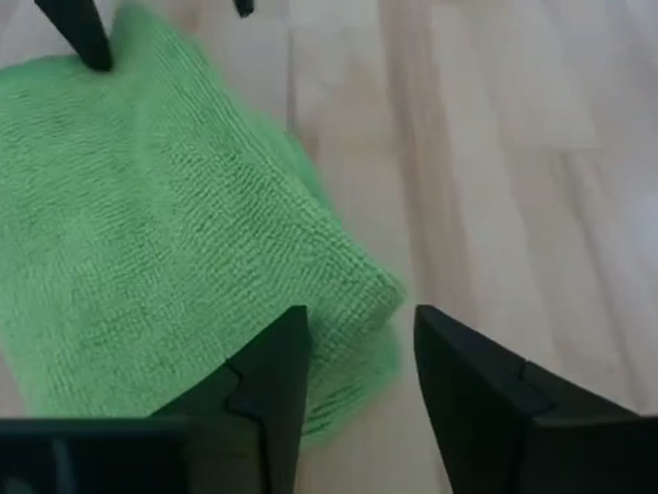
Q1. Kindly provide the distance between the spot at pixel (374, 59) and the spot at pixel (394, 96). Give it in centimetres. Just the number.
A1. 2.6

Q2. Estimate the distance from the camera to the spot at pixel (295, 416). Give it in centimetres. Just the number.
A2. 8.2

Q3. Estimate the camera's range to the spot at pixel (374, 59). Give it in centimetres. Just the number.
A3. 22.0

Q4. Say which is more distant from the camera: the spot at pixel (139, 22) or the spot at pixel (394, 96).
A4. spot at pixel (394, 96)

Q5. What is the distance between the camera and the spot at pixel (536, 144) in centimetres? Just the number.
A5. 19.9

